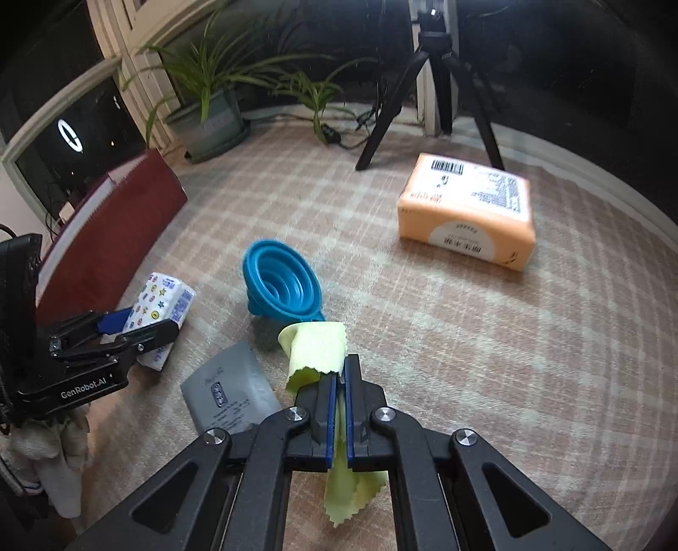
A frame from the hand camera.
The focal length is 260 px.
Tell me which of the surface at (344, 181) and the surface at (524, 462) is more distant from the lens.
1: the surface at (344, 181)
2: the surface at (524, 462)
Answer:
1: the surface at (344, 181)
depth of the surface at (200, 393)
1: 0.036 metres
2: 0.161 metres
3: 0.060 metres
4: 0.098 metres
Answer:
2: 0.161 metres
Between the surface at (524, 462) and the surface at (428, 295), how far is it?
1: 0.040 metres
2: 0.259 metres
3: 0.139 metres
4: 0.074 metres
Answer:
3: 0.139 metres
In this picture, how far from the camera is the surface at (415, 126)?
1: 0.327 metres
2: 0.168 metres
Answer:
1: 0.327 metres
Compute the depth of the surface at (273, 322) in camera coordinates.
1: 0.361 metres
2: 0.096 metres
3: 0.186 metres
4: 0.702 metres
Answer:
3: 0.186 metres
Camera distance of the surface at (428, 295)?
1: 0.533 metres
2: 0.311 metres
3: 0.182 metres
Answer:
3: 0.182 metres
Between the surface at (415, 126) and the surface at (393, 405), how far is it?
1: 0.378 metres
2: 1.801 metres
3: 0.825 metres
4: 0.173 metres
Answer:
1: 0.378 metres
